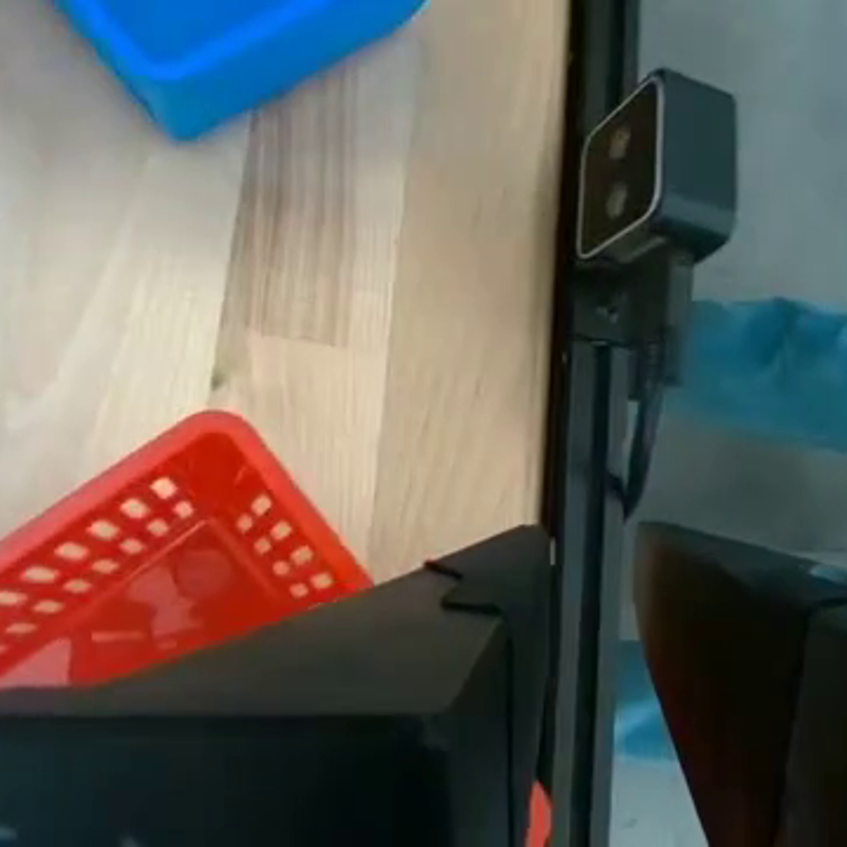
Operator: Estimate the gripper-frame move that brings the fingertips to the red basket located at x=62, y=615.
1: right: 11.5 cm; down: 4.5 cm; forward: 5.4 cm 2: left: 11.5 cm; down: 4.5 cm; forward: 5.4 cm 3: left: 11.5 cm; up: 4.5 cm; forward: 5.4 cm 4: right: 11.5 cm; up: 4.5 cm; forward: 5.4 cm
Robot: 2
